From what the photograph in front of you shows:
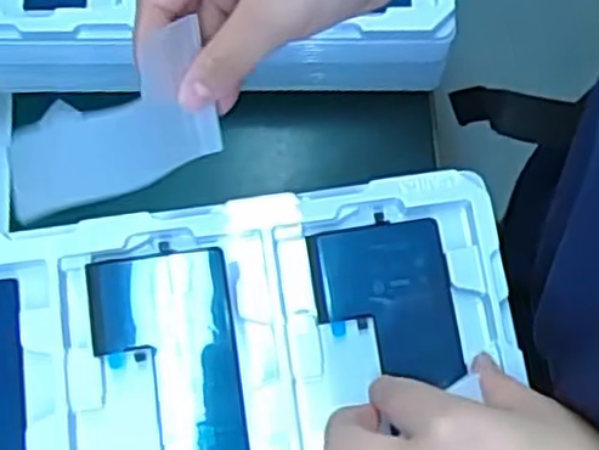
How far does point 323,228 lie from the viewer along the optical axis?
40.1 centimetres

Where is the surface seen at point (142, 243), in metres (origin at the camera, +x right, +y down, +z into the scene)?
(-0.075, 0.009, 0.400)

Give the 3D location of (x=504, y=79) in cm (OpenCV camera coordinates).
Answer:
(14.0, -9.9, 55.7)

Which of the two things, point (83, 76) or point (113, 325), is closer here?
point (113, 325)

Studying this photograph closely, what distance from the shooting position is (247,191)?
58.3cm

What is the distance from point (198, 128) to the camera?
0.366 meters

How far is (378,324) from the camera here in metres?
0.392

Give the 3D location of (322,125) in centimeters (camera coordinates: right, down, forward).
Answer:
(1.7, -7.1, 58.8)

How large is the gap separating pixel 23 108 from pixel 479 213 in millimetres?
364

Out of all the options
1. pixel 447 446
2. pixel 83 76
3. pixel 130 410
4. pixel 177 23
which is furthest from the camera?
pixel 83 76

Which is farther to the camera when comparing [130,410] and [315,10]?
[130,410]

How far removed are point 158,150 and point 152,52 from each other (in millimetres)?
43

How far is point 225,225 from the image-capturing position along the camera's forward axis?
39.8cm

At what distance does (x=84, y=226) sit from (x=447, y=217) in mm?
176

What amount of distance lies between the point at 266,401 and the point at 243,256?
0.069m

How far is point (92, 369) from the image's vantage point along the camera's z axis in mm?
384

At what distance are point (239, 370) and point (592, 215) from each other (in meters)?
0.192

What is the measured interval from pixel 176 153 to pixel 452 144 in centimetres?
28.6

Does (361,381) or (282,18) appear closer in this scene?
(282,18)

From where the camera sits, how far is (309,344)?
391 millimetres

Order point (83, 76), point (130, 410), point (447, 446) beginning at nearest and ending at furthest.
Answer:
1. point (447, 446)
2. point (130, 410)
3. point (83, 76)

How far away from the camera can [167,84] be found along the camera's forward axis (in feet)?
1.139

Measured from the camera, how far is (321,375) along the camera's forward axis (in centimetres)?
38.7
